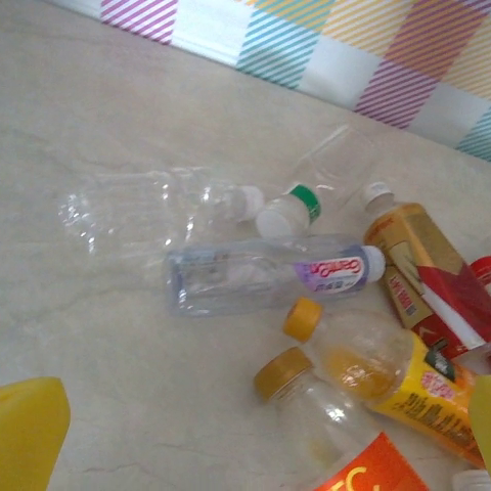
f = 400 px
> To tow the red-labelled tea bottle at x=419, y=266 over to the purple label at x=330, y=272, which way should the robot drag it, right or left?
Left
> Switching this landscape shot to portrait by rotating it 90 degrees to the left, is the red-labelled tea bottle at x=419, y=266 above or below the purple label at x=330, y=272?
Above
